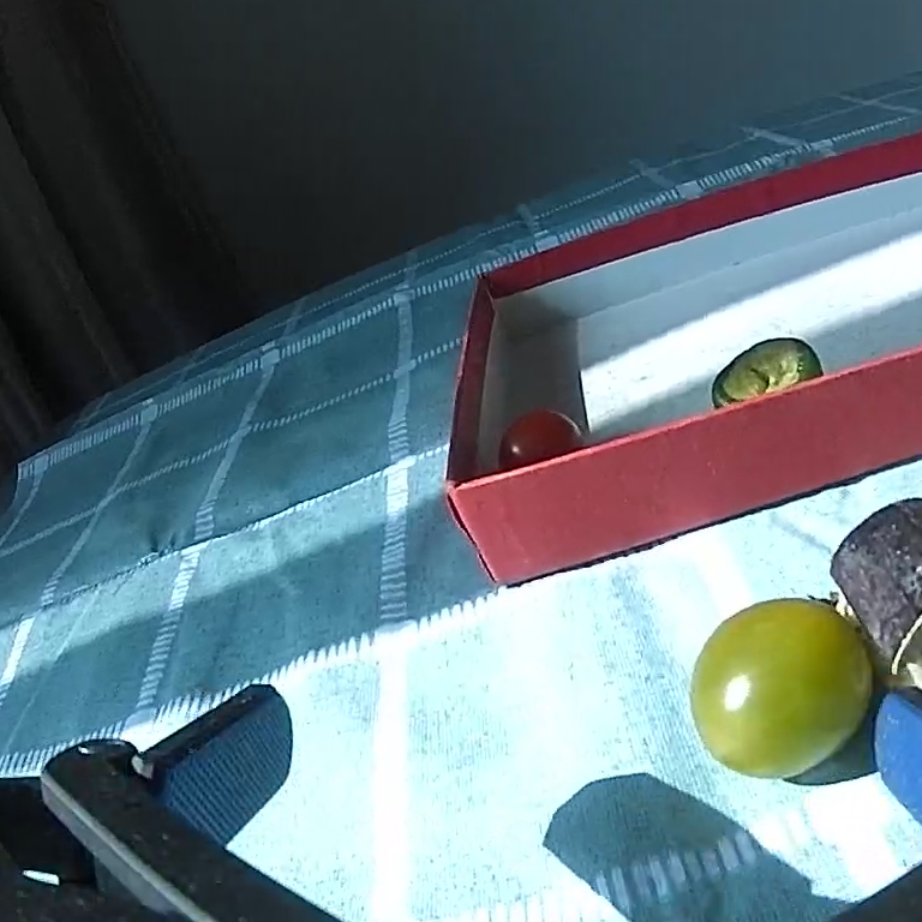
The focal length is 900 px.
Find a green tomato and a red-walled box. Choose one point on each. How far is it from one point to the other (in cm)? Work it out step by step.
Green tomato: pixel (779, 681), depth ~ 14.9 cm
Red-walled box: pixel (899, 258), depth ~ 34.2 cm
Gap across the image ~ 15.5 cm
Depth gap = 34.2 - 14.9 = 19.3 cm
Distance = sqrt(gap across the image**2 + depth gap**2) = sqrt(15.5**2 + 19.3**2) = 24.8 cm
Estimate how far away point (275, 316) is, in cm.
63.7
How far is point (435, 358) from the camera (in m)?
0.423
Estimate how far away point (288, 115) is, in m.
1.167
